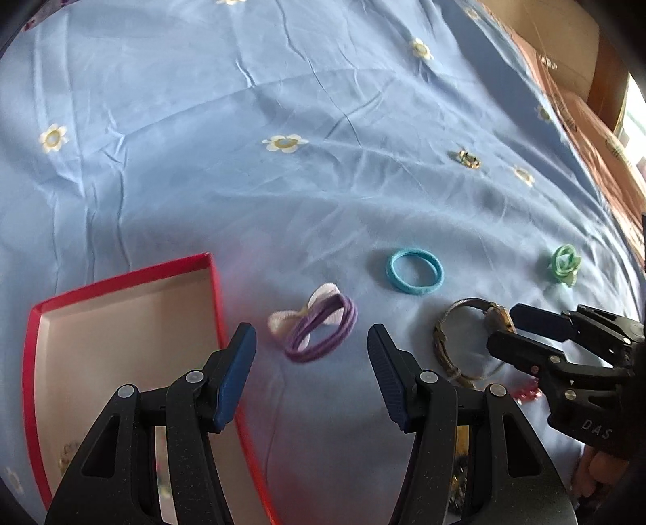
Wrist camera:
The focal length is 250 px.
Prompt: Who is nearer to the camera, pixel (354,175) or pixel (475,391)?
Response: pixel (475,391)

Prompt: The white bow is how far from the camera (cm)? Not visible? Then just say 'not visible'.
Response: 15.0

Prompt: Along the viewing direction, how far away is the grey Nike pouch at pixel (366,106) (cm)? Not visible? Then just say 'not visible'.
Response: not visible

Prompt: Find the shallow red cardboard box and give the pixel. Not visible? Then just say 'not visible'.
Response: (121,307)

